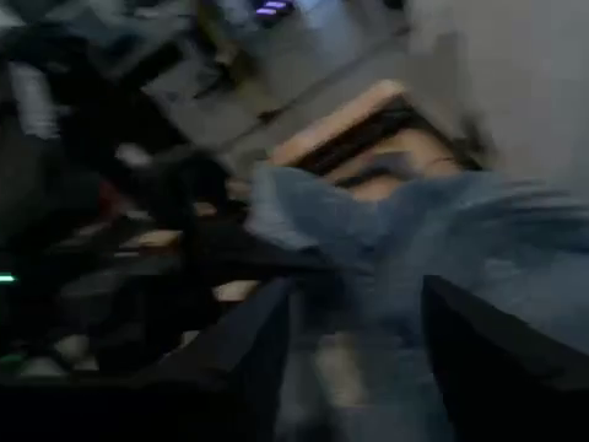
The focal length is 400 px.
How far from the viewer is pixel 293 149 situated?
0.82m

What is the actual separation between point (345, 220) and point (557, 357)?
0.806 ft

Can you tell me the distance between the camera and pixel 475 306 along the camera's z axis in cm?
8.2

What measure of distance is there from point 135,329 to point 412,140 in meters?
0.54

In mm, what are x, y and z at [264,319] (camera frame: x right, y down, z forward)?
(-6, 20, 79)

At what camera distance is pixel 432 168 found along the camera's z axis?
571 mm

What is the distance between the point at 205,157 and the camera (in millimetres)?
269

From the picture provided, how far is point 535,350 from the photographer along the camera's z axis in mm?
62

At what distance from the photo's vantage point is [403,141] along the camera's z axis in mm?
654

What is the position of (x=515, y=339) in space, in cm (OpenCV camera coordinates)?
(3.9, 2.1, 6.6)

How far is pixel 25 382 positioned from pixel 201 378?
0.080ft

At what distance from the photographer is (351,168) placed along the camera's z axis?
686mm

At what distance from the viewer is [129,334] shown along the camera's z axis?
220mm

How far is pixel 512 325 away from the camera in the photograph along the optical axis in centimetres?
7.1

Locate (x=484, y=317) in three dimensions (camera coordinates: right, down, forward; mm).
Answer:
(38, 19, 77)

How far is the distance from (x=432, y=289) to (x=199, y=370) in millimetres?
65
